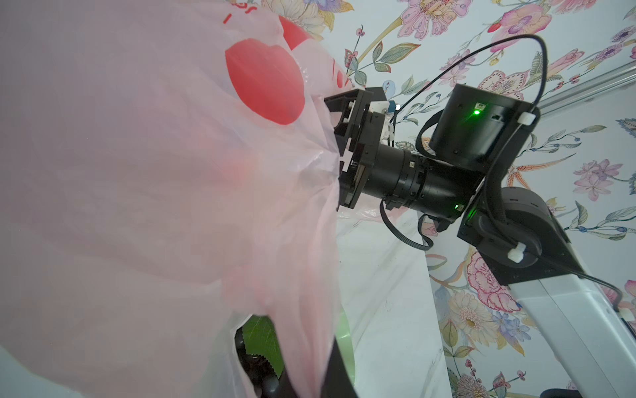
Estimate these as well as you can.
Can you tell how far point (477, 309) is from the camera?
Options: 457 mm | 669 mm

669 mm

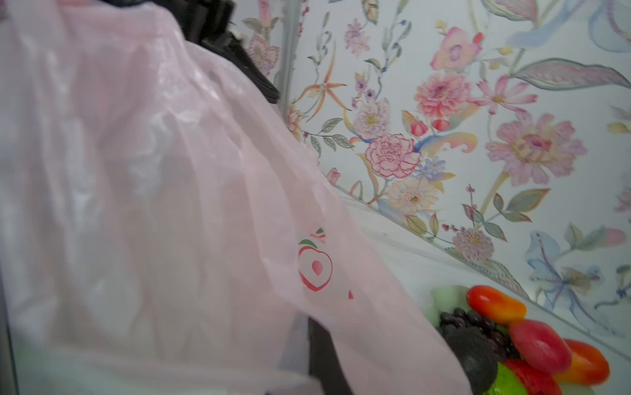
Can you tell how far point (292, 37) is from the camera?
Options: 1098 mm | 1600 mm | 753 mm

753 mm

